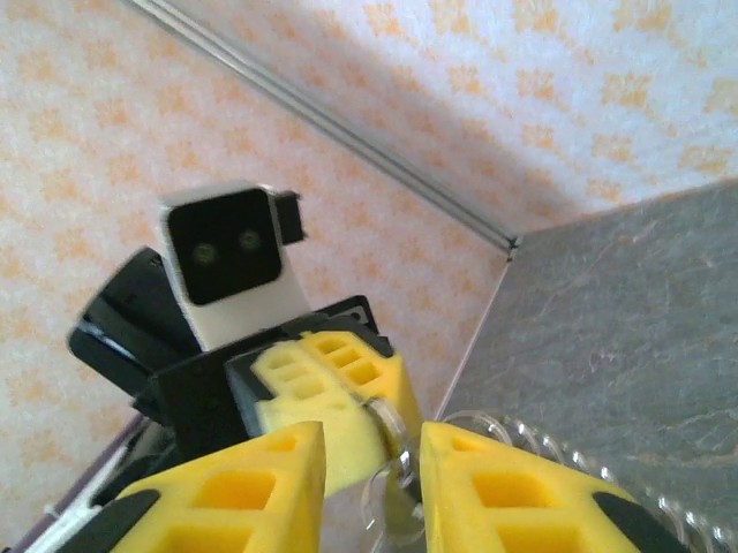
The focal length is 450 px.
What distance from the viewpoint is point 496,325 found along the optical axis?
0.754 metres

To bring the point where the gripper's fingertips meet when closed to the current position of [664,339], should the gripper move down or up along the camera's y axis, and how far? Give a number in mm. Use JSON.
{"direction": "down", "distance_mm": 33}

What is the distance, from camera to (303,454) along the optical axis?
0.075 m

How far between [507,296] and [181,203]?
0.685m

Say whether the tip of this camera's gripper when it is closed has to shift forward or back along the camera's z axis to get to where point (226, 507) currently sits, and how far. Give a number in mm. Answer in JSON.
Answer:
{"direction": "back", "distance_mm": 20}

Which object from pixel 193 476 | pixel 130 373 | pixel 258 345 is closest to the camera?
pixel 193 476

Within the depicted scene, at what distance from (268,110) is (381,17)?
32.4 cm

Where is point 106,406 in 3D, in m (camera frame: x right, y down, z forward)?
(-0.418, 0.209, 0.699)

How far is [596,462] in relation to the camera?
45.0 cm

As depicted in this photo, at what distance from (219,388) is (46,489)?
2.346 ft

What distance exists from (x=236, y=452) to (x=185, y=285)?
0.358ft

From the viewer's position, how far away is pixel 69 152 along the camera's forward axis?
0.705 meters

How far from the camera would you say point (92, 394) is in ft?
2.279

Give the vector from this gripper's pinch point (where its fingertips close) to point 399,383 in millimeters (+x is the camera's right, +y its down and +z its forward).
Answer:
(8, -1, 46)

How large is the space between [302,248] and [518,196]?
1.256ft

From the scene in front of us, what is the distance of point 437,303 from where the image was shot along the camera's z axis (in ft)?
2.871

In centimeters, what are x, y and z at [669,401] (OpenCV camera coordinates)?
(27.7, 12.1, 41.8)

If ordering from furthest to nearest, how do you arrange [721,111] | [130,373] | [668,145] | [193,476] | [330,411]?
1. [668,145]
2. [721,111]
3. [130,373]
4. [330,411]
5. [193,476]

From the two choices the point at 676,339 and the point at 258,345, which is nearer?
the point at 258,345

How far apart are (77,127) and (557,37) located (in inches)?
27.78

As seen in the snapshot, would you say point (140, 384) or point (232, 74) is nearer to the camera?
point (140, 384)

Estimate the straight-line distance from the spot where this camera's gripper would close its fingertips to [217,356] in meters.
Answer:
0.101

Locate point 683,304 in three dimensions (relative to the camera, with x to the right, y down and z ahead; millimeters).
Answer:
(318, 33, 458)

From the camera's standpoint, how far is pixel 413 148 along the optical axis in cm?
78.7

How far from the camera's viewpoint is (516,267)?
31.50 inches

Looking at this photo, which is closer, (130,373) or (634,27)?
(130,373)

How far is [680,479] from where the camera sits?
1.224 ft
